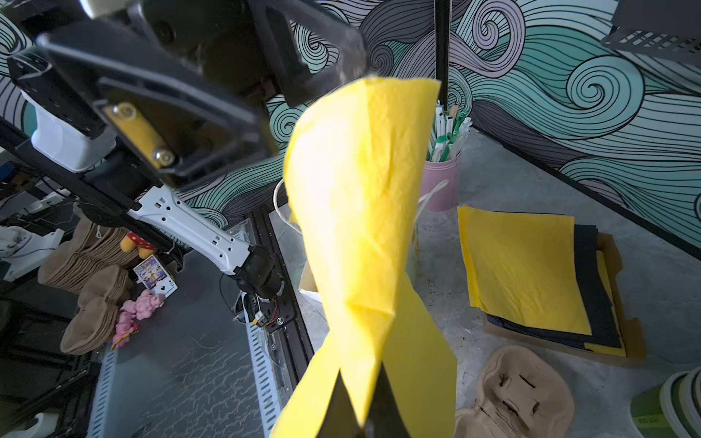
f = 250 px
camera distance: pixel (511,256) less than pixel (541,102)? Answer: Yes.
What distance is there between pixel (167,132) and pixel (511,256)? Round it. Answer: Around 53 centimetres.
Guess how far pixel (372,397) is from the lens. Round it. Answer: Around 6 centimetres.
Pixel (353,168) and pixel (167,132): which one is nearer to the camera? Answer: Pixel (353,168).
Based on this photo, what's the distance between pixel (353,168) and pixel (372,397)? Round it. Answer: Around 5 centimetres.
